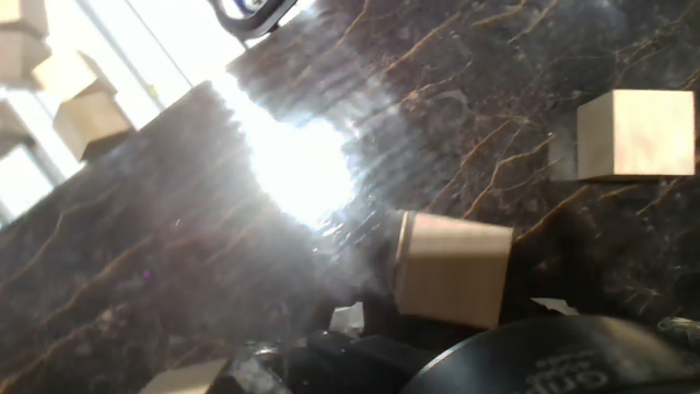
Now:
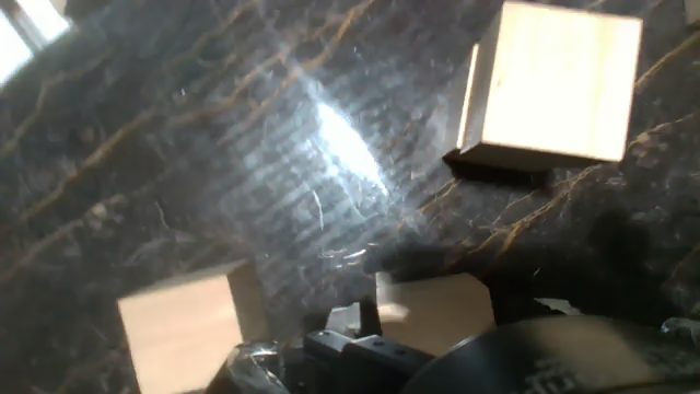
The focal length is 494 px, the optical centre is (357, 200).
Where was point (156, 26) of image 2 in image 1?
[156, 168]
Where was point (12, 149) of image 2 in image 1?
[35, 265]
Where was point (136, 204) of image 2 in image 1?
[136, 311]
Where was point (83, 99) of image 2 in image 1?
[94, 225]
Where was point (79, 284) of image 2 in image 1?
[89, 375]
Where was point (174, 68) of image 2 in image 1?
[170, 202]
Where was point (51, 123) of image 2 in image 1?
[68, 244]
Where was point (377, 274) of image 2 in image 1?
hidden
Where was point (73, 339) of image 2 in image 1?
out of view
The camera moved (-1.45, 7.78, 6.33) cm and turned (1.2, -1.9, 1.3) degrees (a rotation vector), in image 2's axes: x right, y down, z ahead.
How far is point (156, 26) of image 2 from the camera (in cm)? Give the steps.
Same point in image 1: (156, 168)
Lens distortion: small
Without the rotation = (156, 168) rotated by (-1.2, 1.9, -1.3) degrees = (174, 183)
Shift in y = 183 - 26 = 157 px
Pixels from centre = 183 - 200 = -17 px
Depth = (focal length * move down - pixels from centre * move ahead) / shift = (494 * 7.78 - (-17) * 6.33) / 157 = (3843.32 - (-107.61)) / 157 = 3950.93 / 157 = 25.2 cm
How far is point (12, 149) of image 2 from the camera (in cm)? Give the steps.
Same point in image 1: (35, 265)
Lens distortion: small
Without the rotation = (35, 265) rotated by (-1.2, 1.9, -1.3) degrees = (59, 281)
Shift in y = 281 - 149 = 132 px
Pixels from centre = 281 - 200 = 81 px
Depth = (focal length * move down - pixels from centre * move ahead) / shift = (494 * 7.78 - 81 * 6.33) / 132 = (3843.32 - 512.73) / 132 = 3330.59 / 132 = 25.2 cm
